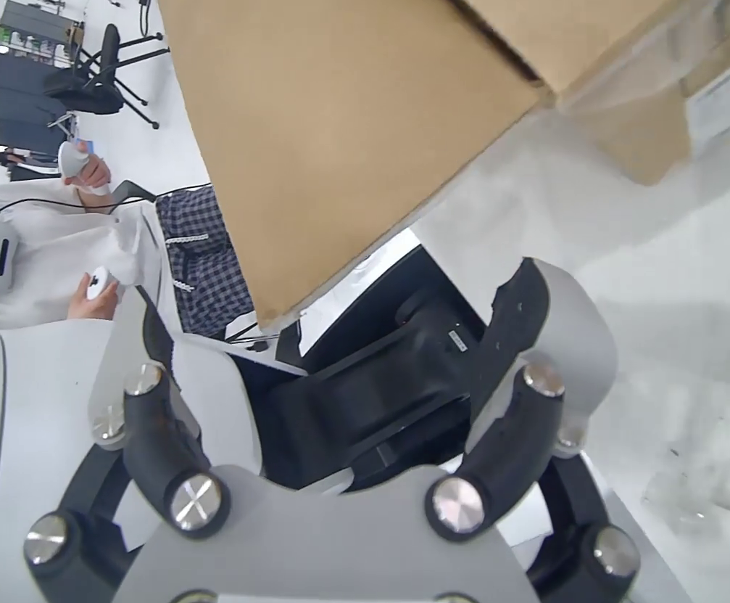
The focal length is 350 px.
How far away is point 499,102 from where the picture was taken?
8.2 centimetres

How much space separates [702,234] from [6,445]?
397mm

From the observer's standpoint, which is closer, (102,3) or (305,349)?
(305,349)

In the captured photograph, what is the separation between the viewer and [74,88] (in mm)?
1926

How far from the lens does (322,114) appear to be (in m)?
0.118

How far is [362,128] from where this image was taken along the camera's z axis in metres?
0.108

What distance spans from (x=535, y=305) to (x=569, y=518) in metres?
0.046

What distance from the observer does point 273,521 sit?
0.058 meters

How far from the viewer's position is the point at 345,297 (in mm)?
705

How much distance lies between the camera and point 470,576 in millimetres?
55

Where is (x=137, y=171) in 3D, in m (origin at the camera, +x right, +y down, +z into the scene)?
(-1.969, -1.103, 2.689)

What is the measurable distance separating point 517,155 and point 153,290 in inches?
30.07

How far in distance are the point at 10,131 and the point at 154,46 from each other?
2.281 metres

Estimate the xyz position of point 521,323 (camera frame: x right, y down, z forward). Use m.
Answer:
(0.039, 0.005, 0.089)

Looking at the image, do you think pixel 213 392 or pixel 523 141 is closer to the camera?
pixel 523 141

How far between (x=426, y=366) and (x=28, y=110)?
481.4 cm

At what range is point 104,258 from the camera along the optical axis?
27.11 inches

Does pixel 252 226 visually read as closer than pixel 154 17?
Yes

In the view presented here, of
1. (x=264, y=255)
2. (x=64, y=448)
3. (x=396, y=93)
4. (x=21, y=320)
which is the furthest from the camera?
(x=21, y=320)

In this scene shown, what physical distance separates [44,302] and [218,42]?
2.531 feet

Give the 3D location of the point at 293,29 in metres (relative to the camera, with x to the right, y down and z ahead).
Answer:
(-0.029, -0.109, 0.123)

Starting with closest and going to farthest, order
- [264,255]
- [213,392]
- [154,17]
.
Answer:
1. [264,255]
2. [213,392]
3. [154,17]

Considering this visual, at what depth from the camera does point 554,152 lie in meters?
0.215
